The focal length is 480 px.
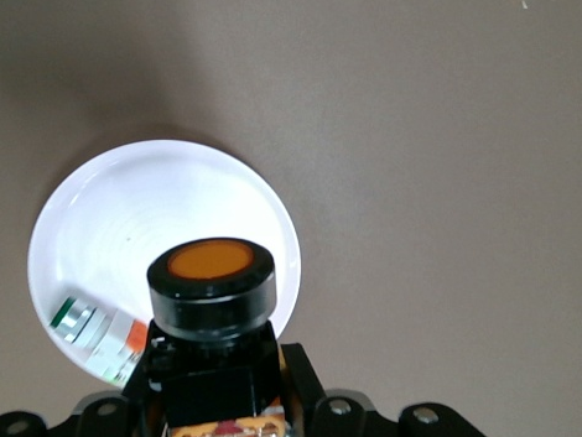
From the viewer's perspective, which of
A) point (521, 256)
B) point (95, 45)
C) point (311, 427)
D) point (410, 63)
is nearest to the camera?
point (311, 427)

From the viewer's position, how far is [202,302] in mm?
117

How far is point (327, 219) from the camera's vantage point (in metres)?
0.35

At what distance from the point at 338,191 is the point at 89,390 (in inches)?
9.42

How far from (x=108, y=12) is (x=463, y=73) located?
24.5cm

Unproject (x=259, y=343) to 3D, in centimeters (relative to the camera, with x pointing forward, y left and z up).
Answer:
(13.3, 0.9, -3.4)

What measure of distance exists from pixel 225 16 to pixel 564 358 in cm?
38.4

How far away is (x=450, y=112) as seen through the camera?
0.35m

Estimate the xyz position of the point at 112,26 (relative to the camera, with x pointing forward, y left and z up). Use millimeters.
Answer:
(293, 115, 123)

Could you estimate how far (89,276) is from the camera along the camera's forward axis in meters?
0.33

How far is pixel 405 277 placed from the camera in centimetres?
37.6

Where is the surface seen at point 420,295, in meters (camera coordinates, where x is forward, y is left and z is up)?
(0.382, -0.100, -0.059)

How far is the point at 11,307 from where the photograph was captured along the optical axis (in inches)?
13.04

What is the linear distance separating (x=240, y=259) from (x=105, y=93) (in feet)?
0.73

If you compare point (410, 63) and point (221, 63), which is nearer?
point (221, 63)

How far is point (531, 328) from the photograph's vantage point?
1.336 feet

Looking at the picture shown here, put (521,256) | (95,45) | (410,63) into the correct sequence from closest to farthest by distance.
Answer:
(95,45), (410,63), (521,256)

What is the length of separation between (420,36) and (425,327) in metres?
0.22

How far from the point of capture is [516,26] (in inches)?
13.28

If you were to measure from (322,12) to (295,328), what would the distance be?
0.753 ft

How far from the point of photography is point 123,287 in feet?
1.11

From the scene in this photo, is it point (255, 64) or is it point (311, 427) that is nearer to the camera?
point (311, 427)

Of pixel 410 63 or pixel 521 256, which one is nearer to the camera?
pixel 410 63
